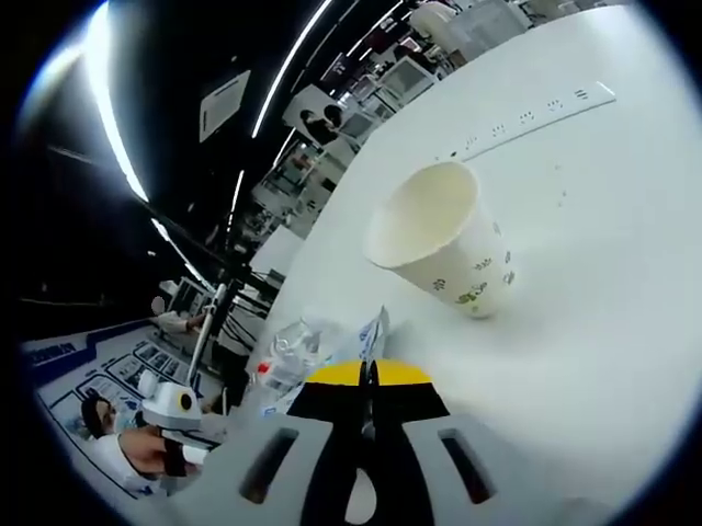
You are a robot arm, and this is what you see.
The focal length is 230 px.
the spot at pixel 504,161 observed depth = 0.6 feet
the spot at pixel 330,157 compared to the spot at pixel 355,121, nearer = the spot at pixel 355,121
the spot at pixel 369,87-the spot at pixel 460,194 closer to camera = the spot at pixel 460,194
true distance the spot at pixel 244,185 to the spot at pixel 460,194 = 18.8 feet
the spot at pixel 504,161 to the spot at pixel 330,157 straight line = 13.3 feet
